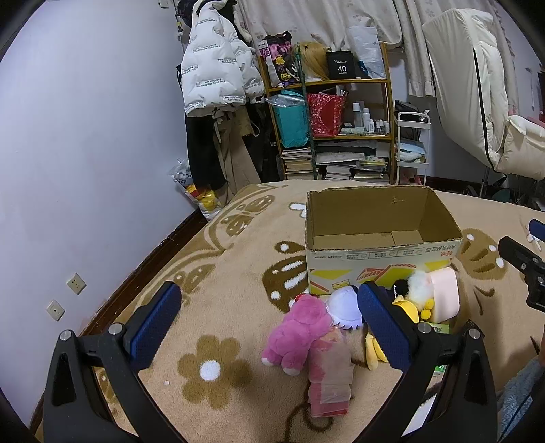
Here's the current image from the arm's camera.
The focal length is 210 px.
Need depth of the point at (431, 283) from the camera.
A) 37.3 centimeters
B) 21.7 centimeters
B)
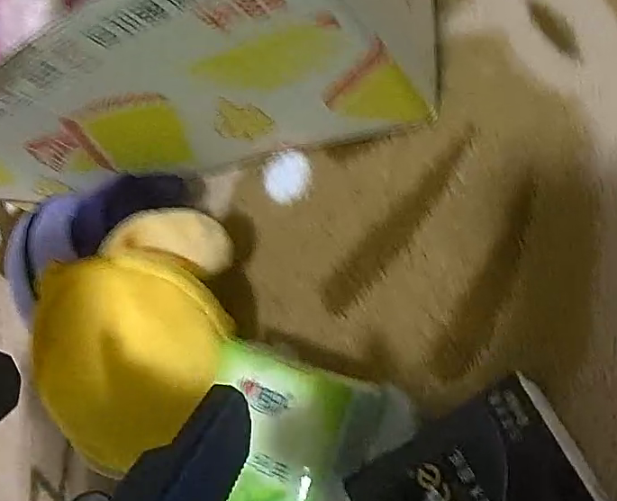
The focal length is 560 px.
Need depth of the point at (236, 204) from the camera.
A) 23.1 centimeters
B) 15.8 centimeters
A)
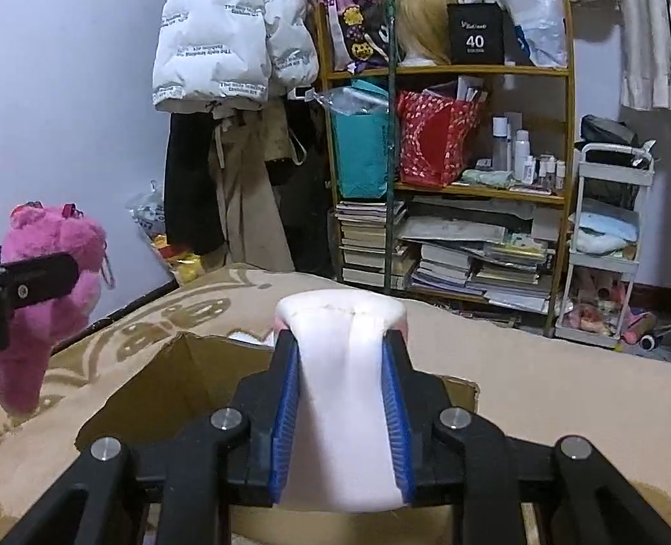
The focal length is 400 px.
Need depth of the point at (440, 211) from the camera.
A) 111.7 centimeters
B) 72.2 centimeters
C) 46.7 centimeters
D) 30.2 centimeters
A)
